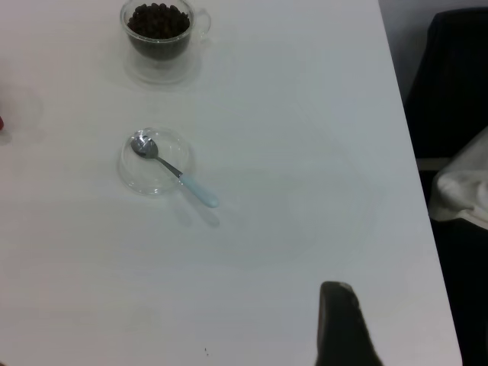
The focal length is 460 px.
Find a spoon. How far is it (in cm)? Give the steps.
Pixel: (145, 146)
Edge pixels: (133, 138), (219, 202)
Apparent size = √((219 − 133)² + (202 − 138)²) = 107 px
Physical size ≈ 12.5 cm
Distance = focal length × physical size ÷ apparent size = 460 × 12.5 ÷ 107 = 53.7 cm
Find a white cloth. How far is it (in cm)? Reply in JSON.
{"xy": [460, 190], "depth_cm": 73.6}
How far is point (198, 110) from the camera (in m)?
0.579
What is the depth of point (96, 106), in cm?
56.7
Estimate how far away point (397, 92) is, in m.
0.627
